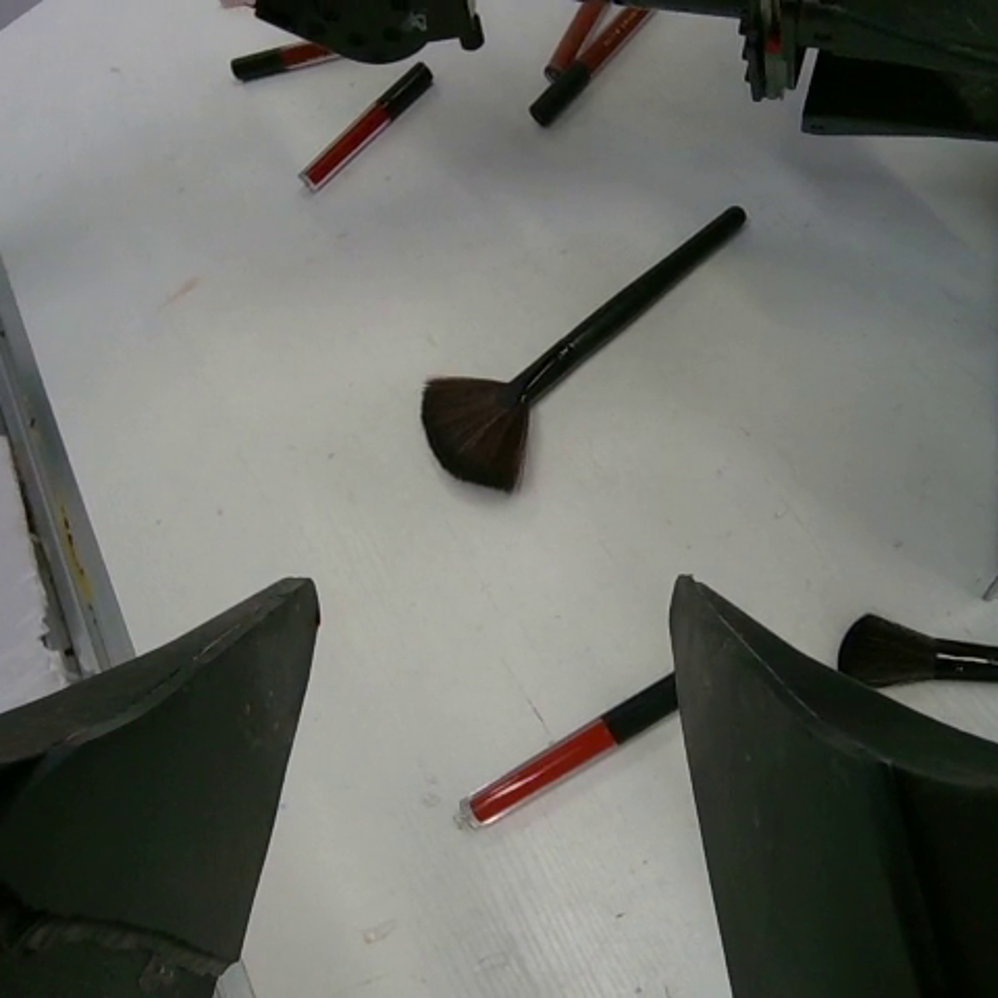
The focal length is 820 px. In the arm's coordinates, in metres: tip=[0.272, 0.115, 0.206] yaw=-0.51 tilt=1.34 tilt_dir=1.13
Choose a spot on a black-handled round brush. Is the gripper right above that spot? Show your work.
Black-handled round brush: at (884, 653)
Going straight down, the gripper lands at: (635, 758)
Gap right in the image: about 0.095 m
Gap up in the image: about 0.033 m
Image right, in the arm's axes = (cos(yaw), sin(yaw)) = (cos(-0.51), sin(-0.51)) = (0.873, -0.488)
Image up, in the arm's axes = (-sin(yaw), cos(yaw)) = (0.488, 0.873)
Move = gap right * image right + gap up * image up = 0.095 * (0.873, -0.488) + 0.033 * (0.488, 0.873) = (0.099, -0.018) m
New position = tip + move = (0.272, 0.115) + (0.099, -0.018) = (0.371, 0.097) m
Length of the move = sqrt(0.099^2 + (-0.018)^2) = 0.101 m
Lined up (within 0.02 m)? 0.101 >= 0.02, so no
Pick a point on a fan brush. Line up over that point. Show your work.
Fan brush: at (477, 416)
Going straight down, the gripper lands at: (635, 758)
Gap right in the image: about -0.065 m
Gap up in the image: about 0.156 m
Image right, in the arm's axes = (cos(yaw), sin(yaw)) = (cos(-0.51), sin(-0.51)) = (0.873, -0.488)
Image up, in the arm's axes = (-sin(yaw), cos(yaw)) = (0.488, 0.873)
Move = gap right * image right + gap up * image up = -0.065 * (0.873, -0.488) + 0.156 * (0.488, 0.873) = (0.019, 0.168) m
New position = tip + move = (0.272, 0.115) + (0.019, 0.168) = (0.291, 0.283) m
Length of the move = sqrt(0.019^2 + 0.168^2) = 0.169 m
Already lined up (within 0.02 m)? 0.169 >= 0.02, so no
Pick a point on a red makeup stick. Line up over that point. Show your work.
Red makeup stick: at (416, 82)
Going straight down, the gripper lands at: (635, 758)
Gap right in the image: about -0.111 m
Gap up in the image: about 0.399 m
Image right, in the arm's axes = (cos(yaw), sin(yaw)) = (cos(-0.51), sin(-0.51)) = (0.873, -0.488)
Image up, in the arm's axes = (-sin(yaw), cos(yaw)) = (0.488, 0.873)
Move = gap right * image right + gap up * image up = -0.111 * (0.873, -0.488) + 0.399 * (0.488, 0.873) = (0.098, 0.402) m
New position = tip + move = (0.272, 0.115) + (0.098, 0.402) = (0.370, 0.517) m
Length of the move = sqrt(0.098^2 + 0.402^2) = 0.414 m
Already lined up (within 0.02 m)? 0.414 >= 0.02, so no
